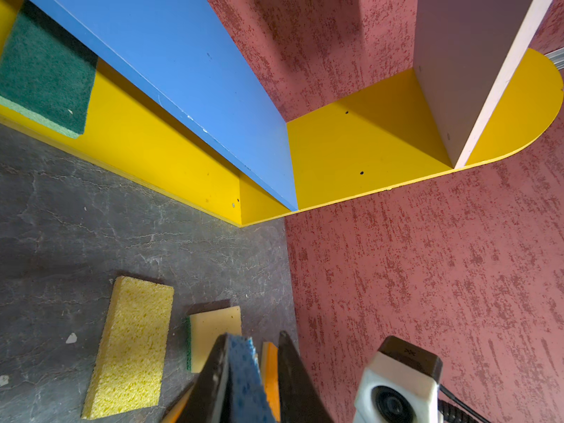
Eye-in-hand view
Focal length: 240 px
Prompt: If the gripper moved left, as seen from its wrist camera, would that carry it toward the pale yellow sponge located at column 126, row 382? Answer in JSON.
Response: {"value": "yes"}

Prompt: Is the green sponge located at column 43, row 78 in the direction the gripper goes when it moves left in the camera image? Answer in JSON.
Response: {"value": "yes"}

